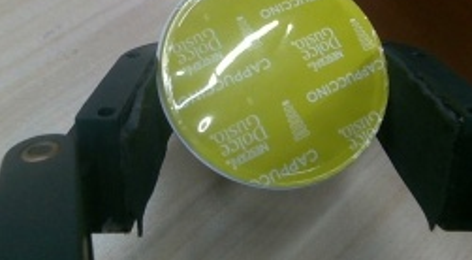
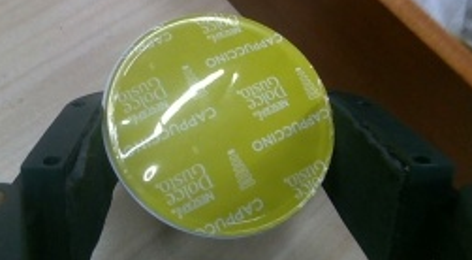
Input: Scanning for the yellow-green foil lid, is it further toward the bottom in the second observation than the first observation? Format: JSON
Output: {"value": "yes"}
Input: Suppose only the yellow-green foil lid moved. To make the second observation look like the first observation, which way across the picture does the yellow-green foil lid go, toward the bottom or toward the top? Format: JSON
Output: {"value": "toward the top"}
